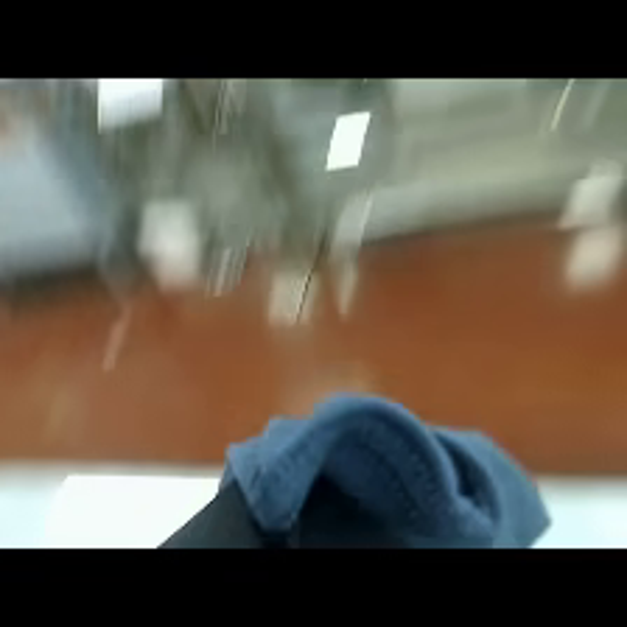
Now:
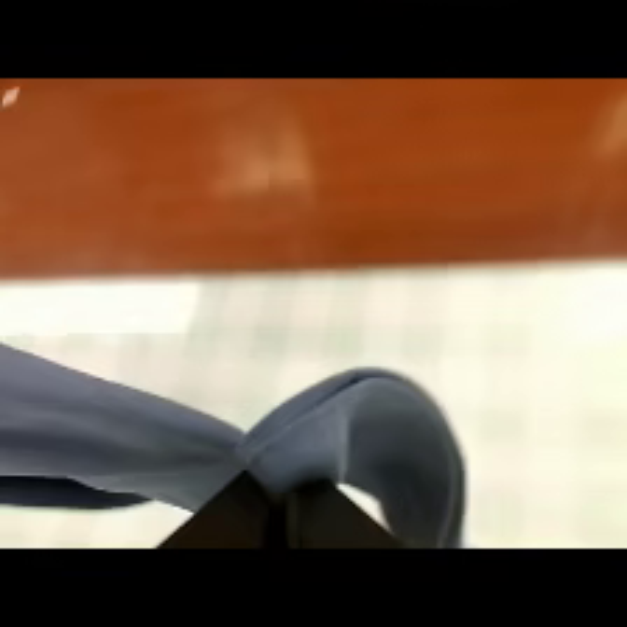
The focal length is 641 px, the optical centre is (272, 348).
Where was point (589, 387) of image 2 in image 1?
out of view
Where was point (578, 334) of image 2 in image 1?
out of view
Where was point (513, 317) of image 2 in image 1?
out of view
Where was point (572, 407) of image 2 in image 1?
out of view
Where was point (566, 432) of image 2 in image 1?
out of view
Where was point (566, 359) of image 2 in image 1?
out of view
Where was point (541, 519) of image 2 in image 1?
out of view
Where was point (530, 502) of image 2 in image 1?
out of view
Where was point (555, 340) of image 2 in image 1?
out of view
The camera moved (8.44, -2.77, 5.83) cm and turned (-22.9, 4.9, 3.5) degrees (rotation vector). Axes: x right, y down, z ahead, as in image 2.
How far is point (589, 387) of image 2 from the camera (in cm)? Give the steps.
Same point in image 1: out of view, so can't triangulate
Depth ~ 53.4 cm
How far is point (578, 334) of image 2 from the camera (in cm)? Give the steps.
Same point in image 1: out of view, so can't triangulate
Depth ~ 55.6 cm
